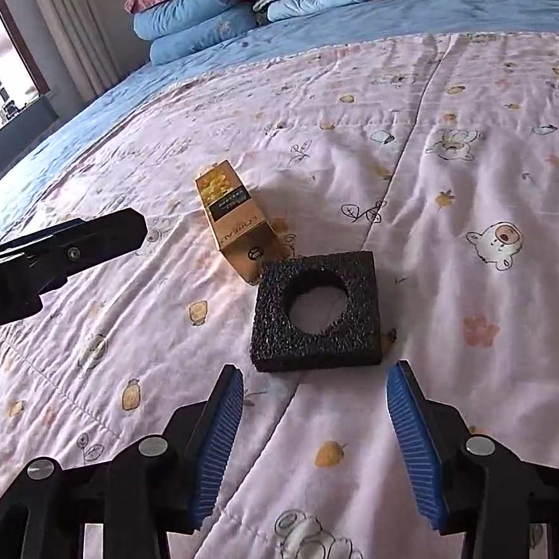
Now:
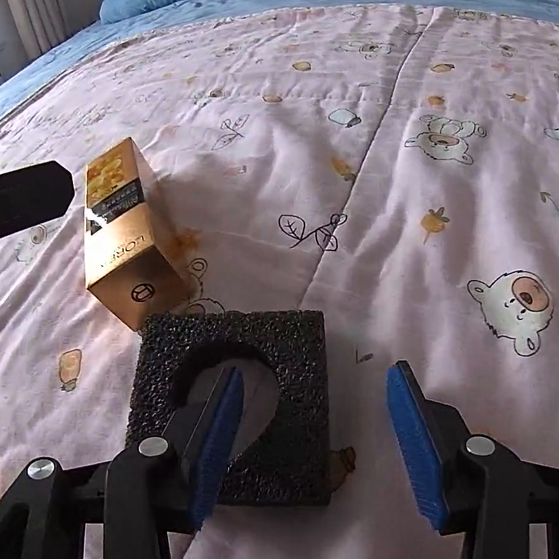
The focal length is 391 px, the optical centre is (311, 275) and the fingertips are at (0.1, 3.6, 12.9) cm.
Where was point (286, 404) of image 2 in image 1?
[352, 303]
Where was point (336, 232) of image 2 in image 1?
[380, 211]
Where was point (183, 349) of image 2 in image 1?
[287, 278]
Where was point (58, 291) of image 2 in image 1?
[181, 268]
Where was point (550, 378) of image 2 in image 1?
[521, 284]
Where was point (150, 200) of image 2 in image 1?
[253, 199]
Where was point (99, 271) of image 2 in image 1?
[225, 241]
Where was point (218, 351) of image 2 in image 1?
[308, 281]
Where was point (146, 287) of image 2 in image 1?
[257, 249]
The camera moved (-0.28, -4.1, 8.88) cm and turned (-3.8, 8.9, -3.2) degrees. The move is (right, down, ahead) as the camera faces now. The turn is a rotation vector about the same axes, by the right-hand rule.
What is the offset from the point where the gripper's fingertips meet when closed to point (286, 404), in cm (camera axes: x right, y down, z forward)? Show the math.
Same point in image 1: (352, 303)
Lens distortion: small
Corrected for the turn = (352, 303) rotated by (3.8, -8.9, 3.2) degrees = (290, 277)
Shift in y = 277 - 404 = -127 px
Pixels from centre = 277 - 275 = 2 px
Depth = (focal length × move down - pixels from centre × move ahead) / shift = (391 × (-4.1) - 2 × 8.88) / (-127) = (-1603.1 - 17.76) / (-127) = -1620.86 / (-127) = 12.8 cm
Right of the camera ≈ -0.9 cm
Down from the camera ≈ 4.4 cm
Offset = (right, down, depth) - fingertips = (-0.9, 4.4, 12.8) - (0.1, 3.6, 12.9) = (-1.0, 0.8, -0.1) cm
Would the fingertips close on that exact spot? yes
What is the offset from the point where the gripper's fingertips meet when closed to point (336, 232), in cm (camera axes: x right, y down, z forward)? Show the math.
Same point in image 1: (380, 211)
Lens distortion: small
Corrected for the turn = (380, 211) rotated by (3.8, -8.9, 3.2) degrees = (323, 188)
Shift in y = 188 - 232 = -44 px
Pixels from centre = 188 - 275 = -87 px
Depth = (focal length × move down - pixels from centre × move ahead) / shift = (391 × (-4.1) - (-87) × 8.88) / (-44) = (-1603.1 - (-772.56)) / (-44) = -830.54 / (-44) = 18.9 cm
Right of the camera = (x - centre x) × depth / focal length = (336 - 311) × 18.9 / 391 = 1.2 cm
Down from the camera = (y - centre y) × depth / focal length = (232 - 275) × 18.9 / 391 = -2.1 cm
Offset = (right, down, depth) - fingertips = (1.2, -2.1, 18.9) - (0.1, 3.6, 12.9) = (1.1, -5.7, 6.0) cm
Would the fingertips close on that exact spot? no
